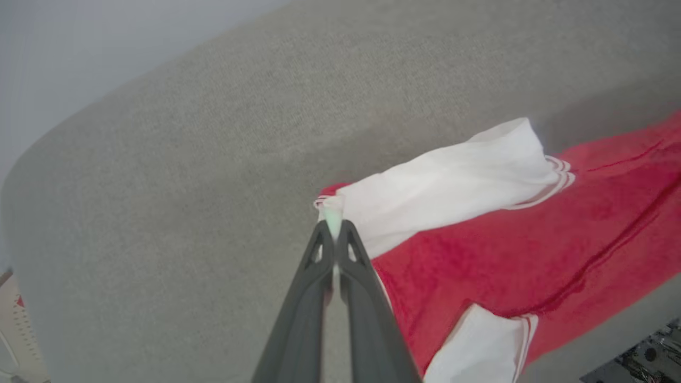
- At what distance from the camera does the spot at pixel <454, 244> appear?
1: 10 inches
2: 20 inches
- 1
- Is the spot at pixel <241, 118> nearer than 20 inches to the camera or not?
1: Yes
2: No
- 1
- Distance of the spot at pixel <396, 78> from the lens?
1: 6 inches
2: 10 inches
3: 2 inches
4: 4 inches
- 2
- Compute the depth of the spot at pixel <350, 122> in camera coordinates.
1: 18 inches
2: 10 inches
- 2
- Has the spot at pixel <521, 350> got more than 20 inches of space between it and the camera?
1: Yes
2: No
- 2
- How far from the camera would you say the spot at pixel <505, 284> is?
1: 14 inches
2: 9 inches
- 2
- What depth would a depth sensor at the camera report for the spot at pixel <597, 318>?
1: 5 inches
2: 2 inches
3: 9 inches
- 3
